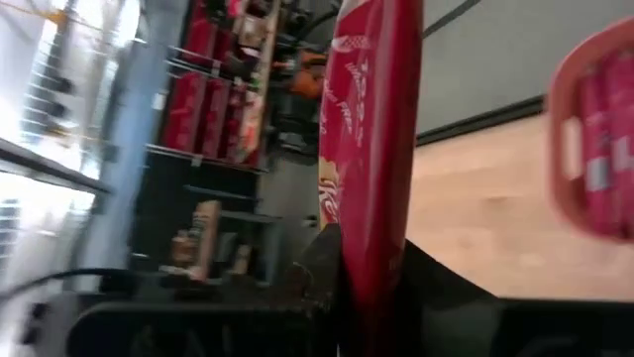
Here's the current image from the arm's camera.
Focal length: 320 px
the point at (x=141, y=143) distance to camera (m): 4.10
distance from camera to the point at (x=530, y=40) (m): 1.37
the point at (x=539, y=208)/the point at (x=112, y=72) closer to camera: point at (x=539, y=208)
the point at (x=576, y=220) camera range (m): 0.28
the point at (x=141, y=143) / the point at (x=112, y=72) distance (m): 0.96
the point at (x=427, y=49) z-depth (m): 2.01
